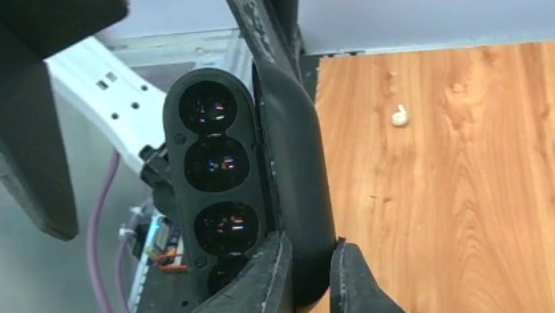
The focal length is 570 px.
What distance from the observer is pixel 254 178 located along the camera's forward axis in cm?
14.8

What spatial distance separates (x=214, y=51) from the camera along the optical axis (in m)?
0.78

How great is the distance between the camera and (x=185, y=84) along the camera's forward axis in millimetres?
150

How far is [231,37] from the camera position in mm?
786

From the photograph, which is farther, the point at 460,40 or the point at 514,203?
the point at 460,40

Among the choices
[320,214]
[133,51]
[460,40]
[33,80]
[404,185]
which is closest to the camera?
[320,214]

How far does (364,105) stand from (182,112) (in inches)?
20.70

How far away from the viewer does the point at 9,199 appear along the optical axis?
704 mm

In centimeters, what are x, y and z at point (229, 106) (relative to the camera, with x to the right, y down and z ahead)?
(-1.2, -1.3, 15.1)

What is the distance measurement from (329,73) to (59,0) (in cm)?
53.0

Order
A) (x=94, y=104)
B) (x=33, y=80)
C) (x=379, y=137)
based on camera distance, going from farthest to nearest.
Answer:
(x=379, y=137)
(x=94, y=104)
(x=33, y=80)

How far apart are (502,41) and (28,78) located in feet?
2.02

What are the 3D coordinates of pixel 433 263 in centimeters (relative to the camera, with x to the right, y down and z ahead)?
(14.6, 10.0, 51.8)

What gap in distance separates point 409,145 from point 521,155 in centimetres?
11.6

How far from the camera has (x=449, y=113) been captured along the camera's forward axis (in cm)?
62.2

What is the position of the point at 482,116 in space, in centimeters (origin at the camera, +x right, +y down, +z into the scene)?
(22.5, -4.5, 60.7)

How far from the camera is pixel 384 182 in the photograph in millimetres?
588

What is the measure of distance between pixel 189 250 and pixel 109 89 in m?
0.36

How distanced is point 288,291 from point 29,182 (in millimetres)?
88

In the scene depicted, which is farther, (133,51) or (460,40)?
(133,51)

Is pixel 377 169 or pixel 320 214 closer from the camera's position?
pixel 320 214

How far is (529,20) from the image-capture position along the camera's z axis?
2.308 feet

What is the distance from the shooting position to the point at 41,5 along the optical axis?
0.20 m
